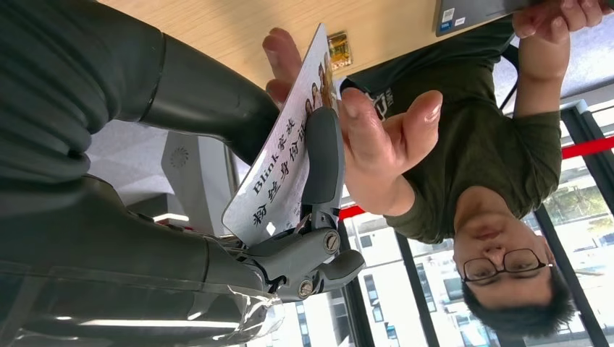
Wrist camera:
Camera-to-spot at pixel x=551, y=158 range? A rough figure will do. Its depth is about 2 ft.
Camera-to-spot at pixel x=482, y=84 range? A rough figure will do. Its depth is about 3 ft.
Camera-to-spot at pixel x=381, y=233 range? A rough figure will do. Its depth is about 11 ft.
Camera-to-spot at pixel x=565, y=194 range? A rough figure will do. Its depth is about 10 ft.
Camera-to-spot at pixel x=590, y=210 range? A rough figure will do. Its depth is about 10 ft.
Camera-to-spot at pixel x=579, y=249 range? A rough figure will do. Its depth is about 10 ft.
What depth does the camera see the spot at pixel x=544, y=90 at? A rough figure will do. Roughly 2 ft from the viewpoint.
